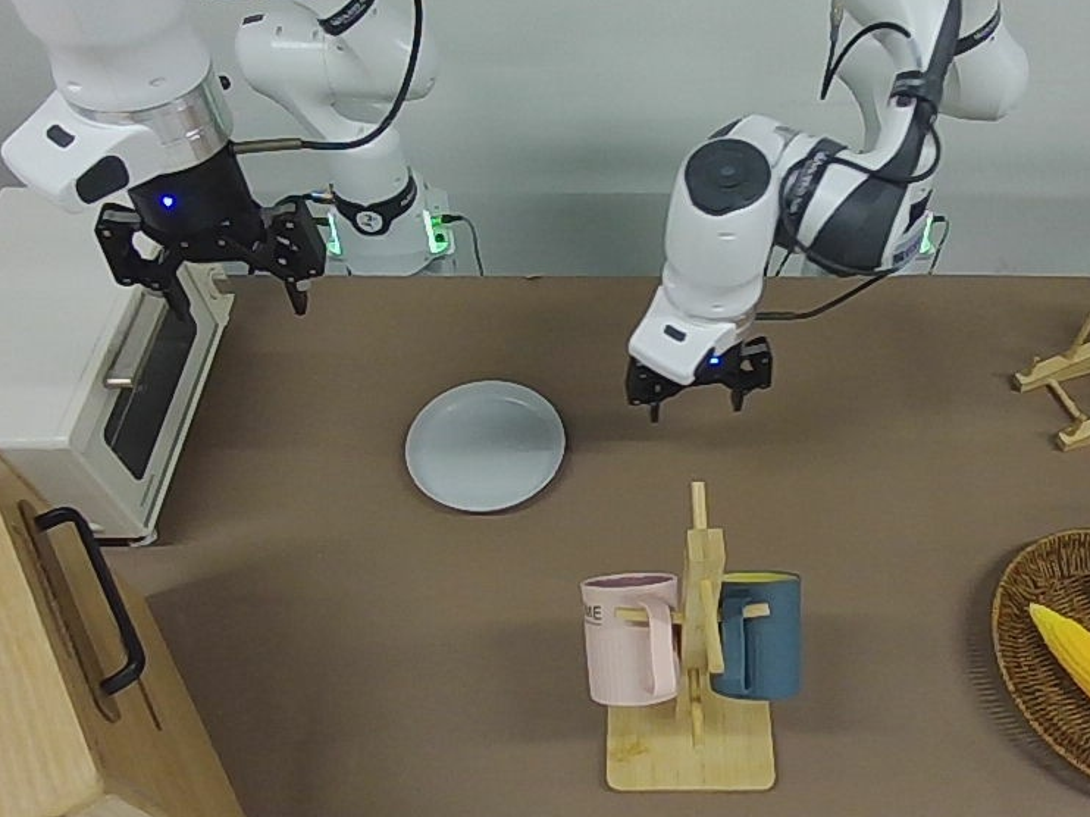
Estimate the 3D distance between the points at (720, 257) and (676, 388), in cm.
22.2
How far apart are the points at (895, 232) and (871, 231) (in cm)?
2.6
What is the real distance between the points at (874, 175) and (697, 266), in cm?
16.5
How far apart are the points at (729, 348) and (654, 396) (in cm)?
12.0
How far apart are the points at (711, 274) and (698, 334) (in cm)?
7.1
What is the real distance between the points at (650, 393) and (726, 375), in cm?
8.4
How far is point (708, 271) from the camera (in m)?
0.74
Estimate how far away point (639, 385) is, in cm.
91.7
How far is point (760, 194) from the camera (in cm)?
69.2
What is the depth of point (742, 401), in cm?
98.7
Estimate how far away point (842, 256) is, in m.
0.75
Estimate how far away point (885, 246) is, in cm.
75.3
